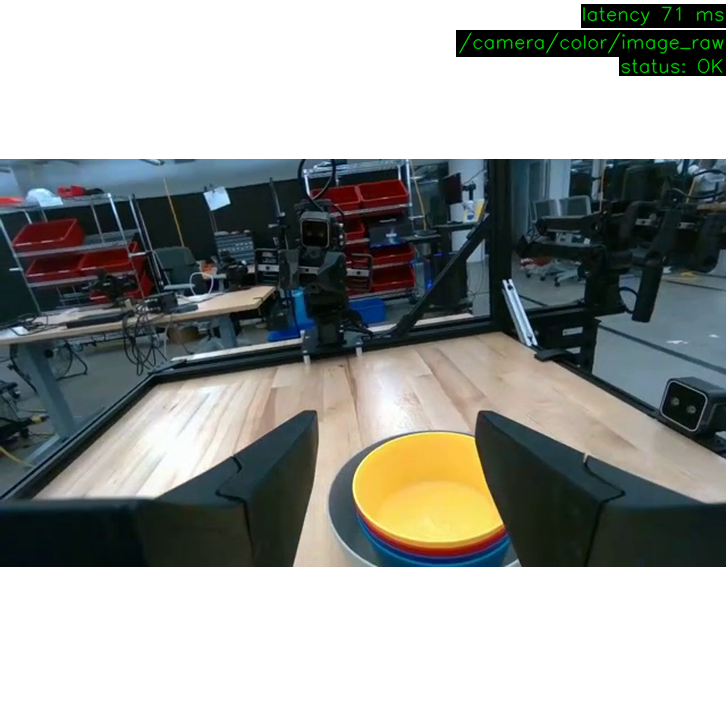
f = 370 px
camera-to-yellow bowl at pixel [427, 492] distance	0.30 m
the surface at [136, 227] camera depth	4.13 m
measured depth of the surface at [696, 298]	3.59 m
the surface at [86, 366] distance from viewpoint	3.74 m
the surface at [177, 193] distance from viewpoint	4.11 m
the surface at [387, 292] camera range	4.05 m
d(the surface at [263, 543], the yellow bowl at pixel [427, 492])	0.25 m
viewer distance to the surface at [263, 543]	0.07 m
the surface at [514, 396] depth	0.52 m
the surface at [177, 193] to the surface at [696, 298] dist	5.58 m
